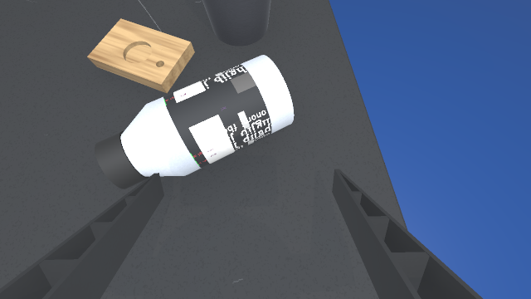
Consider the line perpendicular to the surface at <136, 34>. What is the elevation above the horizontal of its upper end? Approx. 90°
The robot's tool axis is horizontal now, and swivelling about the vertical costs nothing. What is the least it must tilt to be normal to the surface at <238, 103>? Approx. 64°
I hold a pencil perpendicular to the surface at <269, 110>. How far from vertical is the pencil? Approx. 51°
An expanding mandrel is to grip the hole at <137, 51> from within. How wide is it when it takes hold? Approx. 2.1 cm
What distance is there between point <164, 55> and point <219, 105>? Approx. 9.0 cm
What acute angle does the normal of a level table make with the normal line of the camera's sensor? Approx. 21°
